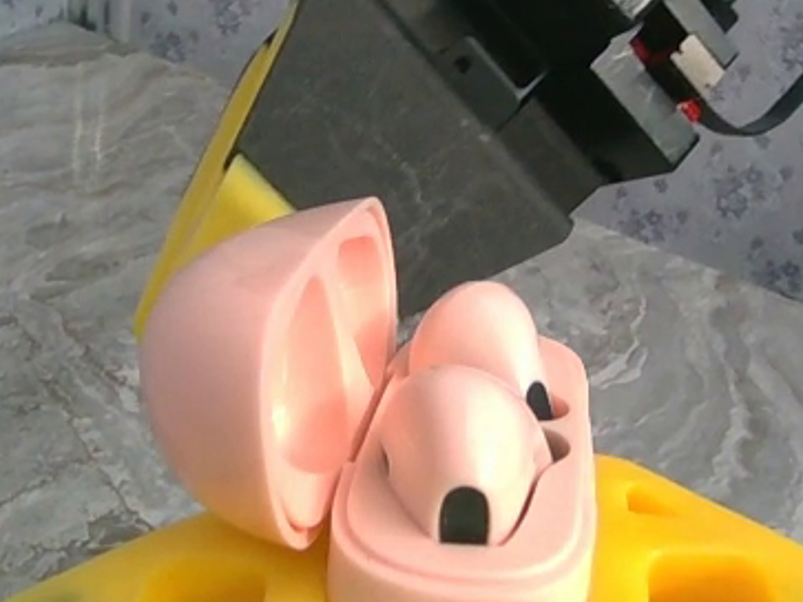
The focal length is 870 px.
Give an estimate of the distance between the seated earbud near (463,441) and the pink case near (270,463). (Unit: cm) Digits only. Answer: 1.3
